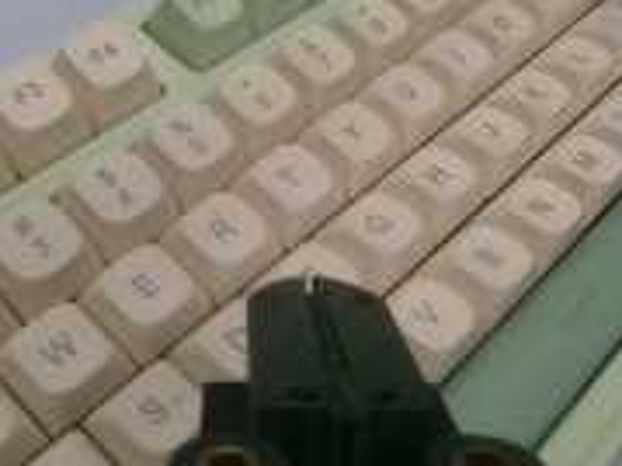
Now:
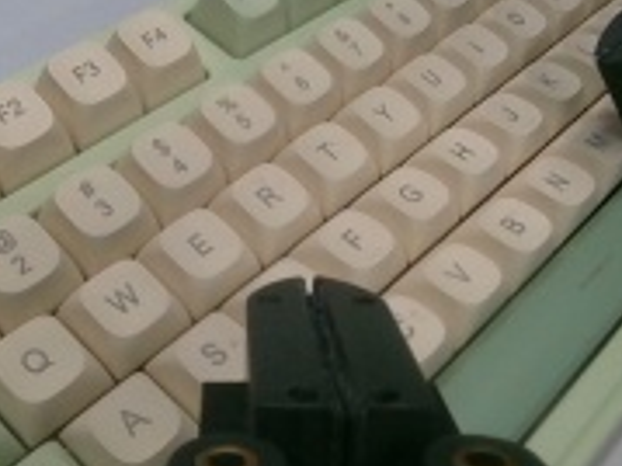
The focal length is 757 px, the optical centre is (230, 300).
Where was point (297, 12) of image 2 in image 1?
[263, 19]
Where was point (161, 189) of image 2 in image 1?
[105, 224]
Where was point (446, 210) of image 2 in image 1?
[417, 241]
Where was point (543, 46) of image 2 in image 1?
[530, 52]
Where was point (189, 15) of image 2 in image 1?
[146, 25]
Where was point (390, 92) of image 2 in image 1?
[361, 107]
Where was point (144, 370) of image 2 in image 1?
[81, 427]
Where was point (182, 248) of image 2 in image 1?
[125, 291]
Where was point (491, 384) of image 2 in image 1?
hidden
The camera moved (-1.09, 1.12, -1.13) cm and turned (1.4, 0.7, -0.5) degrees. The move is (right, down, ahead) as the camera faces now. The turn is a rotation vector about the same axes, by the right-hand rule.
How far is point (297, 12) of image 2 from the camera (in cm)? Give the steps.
In image 1: (263, 19)
Lens distortion: small
Corrected for the turn = (263, 19) rotated by (-1.4, -0.7, 0.5) degrees = (256, 40)
Parallax in x = 256 - 297 = -41 px
Pixels from centre = 256 - 230 = 26 px
Depth = (focal length × move right - pixels from centre × move ahead) / parallax = (757 × (-1.09) - 26 × (-1.13)) / (-41) = (-825.13 - (-29.38)) / (-41) = -795.75 / (-41) = 19.4 cm
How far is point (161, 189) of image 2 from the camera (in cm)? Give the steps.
In image 1: (105, 224)
Lens distortion: small
Corrected for the turn = (105, 224) rotated by (-1.4, -0.7, 0.5) degrees = (96, 241)
Parallax in x = 96 - 161 = -65 px
Pixels from centre = 96 - 230 = -134 px
Depth = (focal length × move right - pixels from centre × move ahead) / parallax = (757 × (-1.09) - (-134) × (-1.13)) / (-65) = (-825.13 - 151.42) / (-65) = -976.55 / (-65) = 15.0 cm
